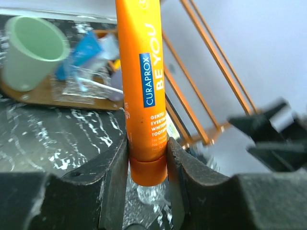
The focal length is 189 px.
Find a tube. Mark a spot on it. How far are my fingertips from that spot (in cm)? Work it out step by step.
Where the fingertips would meet: at (147, 140), depth ≈ 14.9 cm
Tube: at (143, 71), depth ≈ 11.0 cm
Ahead = object depth - fingertip depth = 11.0 - 14.9 = -3.9 cm
Right of the fingertips ≈ -0.2 cm
Down from the fingertips ≈ -4.5 cm
Straight-line distance = sqrt(ahead^2 + right^2 + down^2) = sqrt((-3.9)^2 + (-0.2)^2 + (-4.5)^2) = 6.0 cm
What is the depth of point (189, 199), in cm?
6.6
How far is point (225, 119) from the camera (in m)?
0.789
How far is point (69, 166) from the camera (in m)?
0.407
